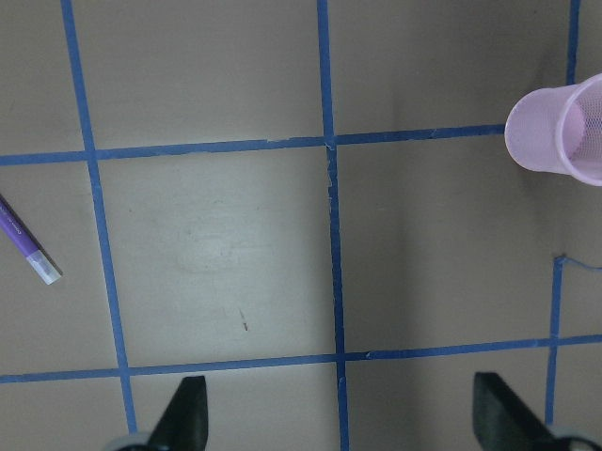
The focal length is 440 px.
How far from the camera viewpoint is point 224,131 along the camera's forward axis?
17.10 inches

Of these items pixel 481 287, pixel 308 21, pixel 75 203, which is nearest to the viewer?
pixel 308 21

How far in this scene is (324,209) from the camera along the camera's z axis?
0.453m

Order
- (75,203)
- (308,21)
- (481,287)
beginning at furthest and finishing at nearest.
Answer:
(481,287) → (75,203) → (308,21)

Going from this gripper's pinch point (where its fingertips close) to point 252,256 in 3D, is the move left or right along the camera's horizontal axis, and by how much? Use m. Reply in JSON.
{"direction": "left", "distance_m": 0.068}

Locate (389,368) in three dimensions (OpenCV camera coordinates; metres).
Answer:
(0.096, 0.163, 0.492)

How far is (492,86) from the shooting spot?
1.415ft

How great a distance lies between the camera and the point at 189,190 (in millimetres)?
445

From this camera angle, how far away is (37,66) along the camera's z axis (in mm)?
417

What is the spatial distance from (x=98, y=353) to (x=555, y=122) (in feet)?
1.646

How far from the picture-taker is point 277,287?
469mm

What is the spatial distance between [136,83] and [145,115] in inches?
1.21

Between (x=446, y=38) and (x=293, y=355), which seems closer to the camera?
(x=446, y=38)

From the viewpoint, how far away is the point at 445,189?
1.481 feet

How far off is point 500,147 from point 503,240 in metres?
0.098

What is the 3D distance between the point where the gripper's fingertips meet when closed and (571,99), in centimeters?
30.8

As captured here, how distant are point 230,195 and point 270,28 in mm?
167

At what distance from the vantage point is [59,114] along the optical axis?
42.7 centimetres

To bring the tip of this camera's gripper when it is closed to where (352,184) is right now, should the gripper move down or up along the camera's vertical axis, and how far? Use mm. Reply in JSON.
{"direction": "up", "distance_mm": 100}

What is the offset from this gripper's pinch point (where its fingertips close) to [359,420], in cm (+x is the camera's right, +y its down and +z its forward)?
(5.1, 16.9, 34.4)

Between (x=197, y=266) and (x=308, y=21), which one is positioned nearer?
(x=308, y=21)

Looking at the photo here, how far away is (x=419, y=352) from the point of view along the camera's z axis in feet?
1.603

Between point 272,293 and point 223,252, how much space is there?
6.9 centimetres

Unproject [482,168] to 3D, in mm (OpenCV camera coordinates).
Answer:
(182, -58, 448)

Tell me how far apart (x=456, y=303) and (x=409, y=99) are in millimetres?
226

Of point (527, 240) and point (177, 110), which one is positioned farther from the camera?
point (527, 240)

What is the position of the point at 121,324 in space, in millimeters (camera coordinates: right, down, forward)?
(-200, 109, 474)
